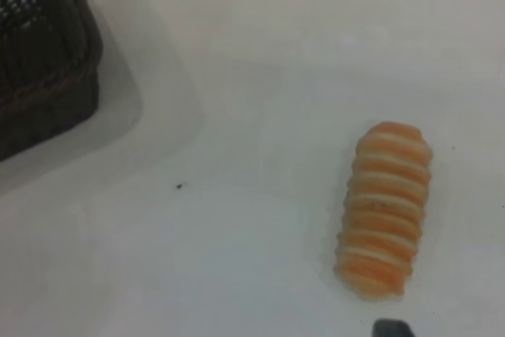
Q: Would a ruler show the bread as wider than 30 mm? (Y/N)
A: Y.
Q: I need the actual distance from the basket at column 41, row 78 to the bread at column 385, row 212, not the on-screen one. Roughly is fine. Answer in a sentence.
A: A straight line from the basket to the bread would be 303 mm long.
Q: Give me the range from the camera to the bread. Roughly is fine. Answer in a sentence.
A: The camera is separated from the bread by 420 mm.
